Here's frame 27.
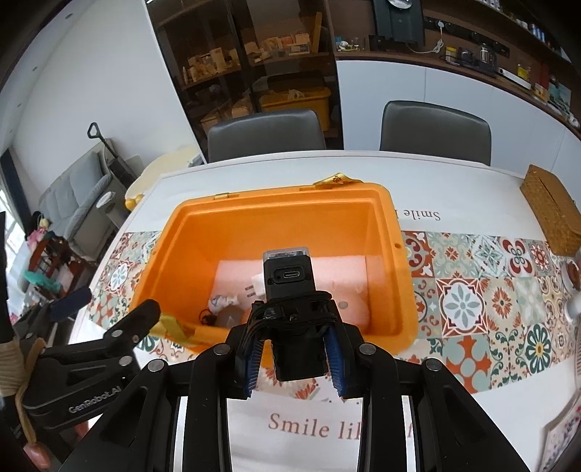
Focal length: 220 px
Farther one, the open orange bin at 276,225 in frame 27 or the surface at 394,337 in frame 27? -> open orange bin at 276,225 in frame 27
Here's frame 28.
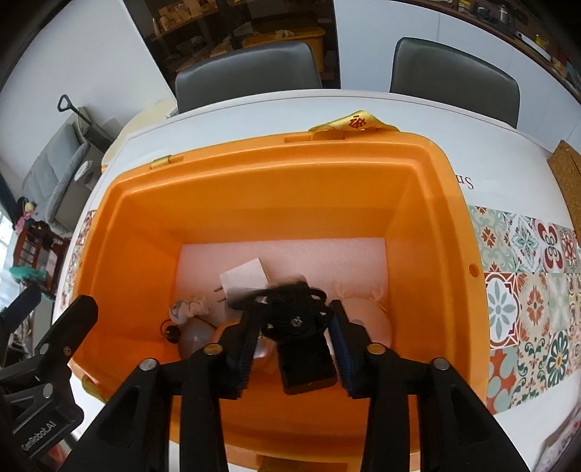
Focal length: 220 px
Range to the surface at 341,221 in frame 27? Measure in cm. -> 28.9
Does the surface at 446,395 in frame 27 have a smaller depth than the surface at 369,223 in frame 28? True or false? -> True
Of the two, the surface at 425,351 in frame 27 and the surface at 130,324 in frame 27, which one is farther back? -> surface at 425,351 in frame 27
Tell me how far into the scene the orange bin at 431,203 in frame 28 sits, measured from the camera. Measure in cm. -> 11.5
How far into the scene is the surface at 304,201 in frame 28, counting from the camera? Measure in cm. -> 18.0
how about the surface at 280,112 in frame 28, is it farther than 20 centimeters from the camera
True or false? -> True
